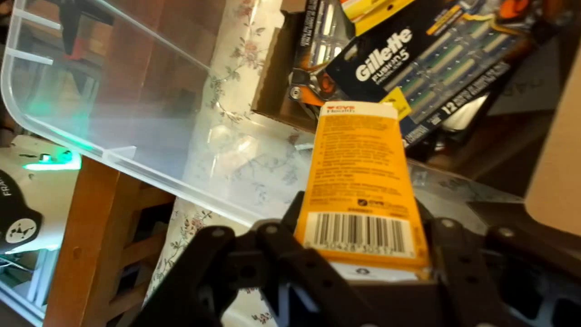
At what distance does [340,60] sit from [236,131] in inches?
7.80

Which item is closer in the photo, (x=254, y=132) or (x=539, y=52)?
(x=539, y=52)

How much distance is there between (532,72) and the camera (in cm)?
33.3

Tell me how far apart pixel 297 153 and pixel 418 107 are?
0.177 m

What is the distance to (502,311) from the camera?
0.075m

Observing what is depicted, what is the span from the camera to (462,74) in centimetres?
33.7

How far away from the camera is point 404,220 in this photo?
0.130 m

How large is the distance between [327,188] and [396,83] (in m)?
0.250

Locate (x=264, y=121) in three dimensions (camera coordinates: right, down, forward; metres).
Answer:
(-0.041, -0.062, 0.478)

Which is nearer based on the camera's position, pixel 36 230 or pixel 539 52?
pixel 539 52

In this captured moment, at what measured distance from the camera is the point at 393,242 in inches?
4.82

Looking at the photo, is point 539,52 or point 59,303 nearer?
point 539,52

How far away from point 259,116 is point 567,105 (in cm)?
35.2

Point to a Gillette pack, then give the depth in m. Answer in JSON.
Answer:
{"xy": [408, 77], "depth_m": 0.349}

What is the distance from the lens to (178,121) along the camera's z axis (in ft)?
1.546

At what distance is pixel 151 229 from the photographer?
1.871 ft

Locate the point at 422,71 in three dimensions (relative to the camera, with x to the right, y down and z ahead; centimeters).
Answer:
(13.3, -9.7, 34.5)

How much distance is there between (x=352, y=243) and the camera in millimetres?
123
